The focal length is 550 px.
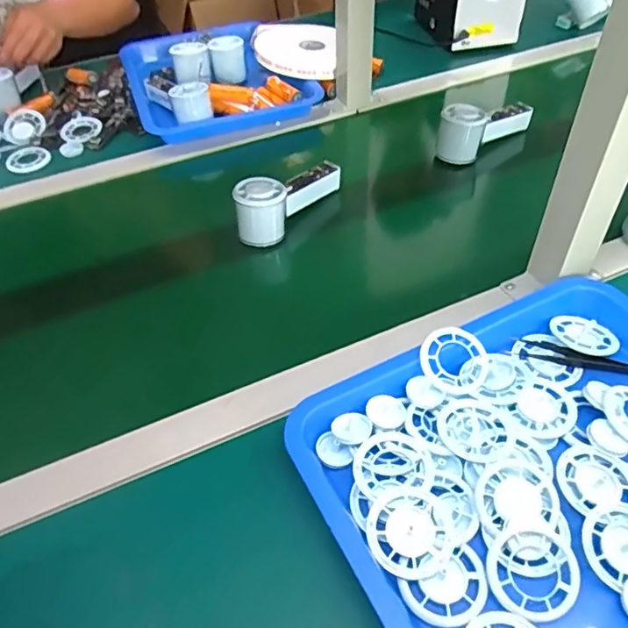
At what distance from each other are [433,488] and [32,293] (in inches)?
20.10

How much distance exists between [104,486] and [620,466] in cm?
38.7

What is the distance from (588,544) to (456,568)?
0.292ft

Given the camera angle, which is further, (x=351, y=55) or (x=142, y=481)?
(x=351, y=55)

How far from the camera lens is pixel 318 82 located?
82.2 centimetres

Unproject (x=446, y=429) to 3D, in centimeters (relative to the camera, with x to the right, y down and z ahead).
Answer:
(10.3, 9.0, 42.7)

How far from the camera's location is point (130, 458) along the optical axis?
439mm

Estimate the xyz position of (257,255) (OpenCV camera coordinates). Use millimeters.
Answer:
(-65, -67, 632)

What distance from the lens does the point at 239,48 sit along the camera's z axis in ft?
2.833

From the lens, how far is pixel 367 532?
0.371 meters

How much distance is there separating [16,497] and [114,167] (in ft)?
1.557

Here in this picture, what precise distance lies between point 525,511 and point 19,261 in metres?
0.749

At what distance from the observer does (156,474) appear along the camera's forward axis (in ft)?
1.393

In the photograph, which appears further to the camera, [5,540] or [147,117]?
[147,117]

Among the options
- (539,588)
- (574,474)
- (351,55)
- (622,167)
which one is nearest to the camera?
(539,588)

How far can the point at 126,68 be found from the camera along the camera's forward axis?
2.918 ft

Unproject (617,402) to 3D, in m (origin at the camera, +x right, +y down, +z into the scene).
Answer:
(0.236, 0.069, 0.427)

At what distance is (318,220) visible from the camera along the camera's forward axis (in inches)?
27.07

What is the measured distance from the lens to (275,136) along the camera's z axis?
2.665 feet

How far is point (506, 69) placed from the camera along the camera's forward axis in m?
0.947

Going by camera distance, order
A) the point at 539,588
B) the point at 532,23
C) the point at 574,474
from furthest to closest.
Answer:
the point at 532,23 > the point at 574,474 > the point at 539,588

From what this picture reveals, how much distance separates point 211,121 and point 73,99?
0.254m

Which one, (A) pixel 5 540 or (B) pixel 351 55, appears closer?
(A) pixel 5 540
